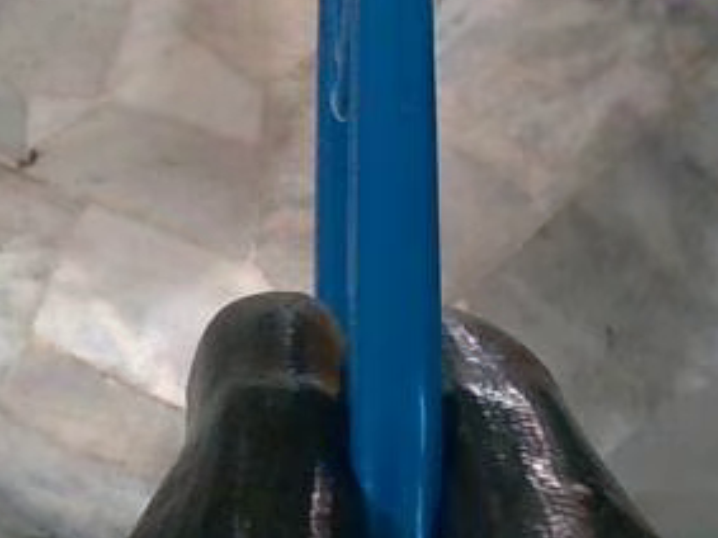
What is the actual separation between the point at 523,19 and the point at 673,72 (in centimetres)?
16.3

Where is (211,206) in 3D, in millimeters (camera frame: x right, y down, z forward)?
(-136, -58, 954)

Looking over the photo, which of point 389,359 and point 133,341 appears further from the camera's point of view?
point 133,341

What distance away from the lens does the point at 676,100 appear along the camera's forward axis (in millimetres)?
1066

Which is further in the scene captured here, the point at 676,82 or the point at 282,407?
the point at 676,82

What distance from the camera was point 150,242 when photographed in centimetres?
92.8

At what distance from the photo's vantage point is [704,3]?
114.3 cm

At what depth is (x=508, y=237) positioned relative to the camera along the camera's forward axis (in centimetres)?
96.1

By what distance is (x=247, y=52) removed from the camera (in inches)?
41.43

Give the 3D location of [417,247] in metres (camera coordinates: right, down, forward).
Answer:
(0.004, -0.002, 0.080)

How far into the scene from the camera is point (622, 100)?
106.1 centimetres

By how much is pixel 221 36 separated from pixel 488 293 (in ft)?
1.272

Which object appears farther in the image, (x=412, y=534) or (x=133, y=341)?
(x=133, y=341)

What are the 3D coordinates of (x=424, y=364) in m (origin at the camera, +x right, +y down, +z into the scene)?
(0.005, 0.007, 0.075)

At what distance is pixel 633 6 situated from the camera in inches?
44.67

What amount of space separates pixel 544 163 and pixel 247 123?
289 millimetres

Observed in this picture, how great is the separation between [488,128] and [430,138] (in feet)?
3.154

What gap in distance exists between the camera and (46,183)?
0.949 m

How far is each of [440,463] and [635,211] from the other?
95.3 cm

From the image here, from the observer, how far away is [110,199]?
3.107ft

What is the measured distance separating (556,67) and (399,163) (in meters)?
1.033
